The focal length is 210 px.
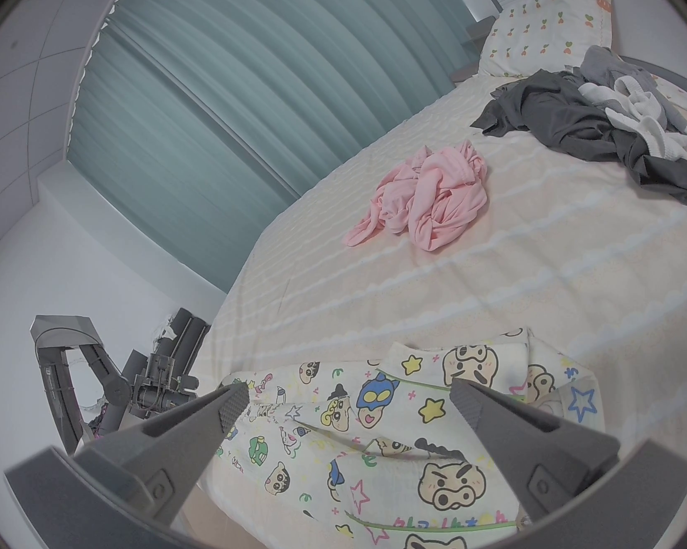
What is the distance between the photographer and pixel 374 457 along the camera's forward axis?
152 mm

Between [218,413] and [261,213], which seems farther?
[261,213]

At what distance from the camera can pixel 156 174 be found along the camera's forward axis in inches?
55.01

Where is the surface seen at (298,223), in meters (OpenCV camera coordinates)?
(-0.208, -0.232, 0.959)

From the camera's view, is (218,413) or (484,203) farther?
(484,203)

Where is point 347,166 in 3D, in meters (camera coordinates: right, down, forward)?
(0.023, -0.570, 1.061)

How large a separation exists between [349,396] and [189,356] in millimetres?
2316

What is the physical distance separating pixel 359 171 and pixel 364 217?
1.552 feet

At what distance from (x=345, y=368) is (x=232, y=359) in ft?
1.430

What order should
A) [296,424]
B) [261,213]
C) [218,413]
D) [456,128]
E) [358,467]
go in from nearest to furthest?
[218,413], [358,467], [296,424], [456,128], [261,213]

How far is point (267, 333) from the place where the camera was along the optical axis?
496 mm

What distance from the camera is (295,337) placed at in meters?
0.409

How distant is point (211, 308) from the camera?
219.9cm

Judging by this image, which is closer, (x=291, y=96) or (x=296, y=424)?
(x=296, y=424)

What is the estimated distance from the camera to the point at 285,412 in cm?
26.6

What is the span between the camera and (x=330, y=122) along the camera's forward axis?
1.209 metres

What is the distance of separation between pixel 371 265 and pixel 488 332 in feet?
0.763

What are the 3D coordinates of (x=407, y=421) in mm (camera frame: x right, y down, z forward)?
(54, 125, 156)

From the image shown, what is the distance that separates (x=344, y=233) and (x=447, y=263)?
327 mm

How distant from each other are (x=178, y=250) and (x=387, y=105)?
236.8cm

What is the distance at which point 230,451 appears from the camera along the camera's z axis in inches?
11.17

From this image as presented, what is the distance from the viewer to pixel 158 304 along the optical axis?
1799 millimetres

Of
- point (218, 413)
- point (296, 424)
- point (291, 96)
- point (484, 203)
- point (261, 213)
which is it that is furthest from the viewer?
point (261, 213)
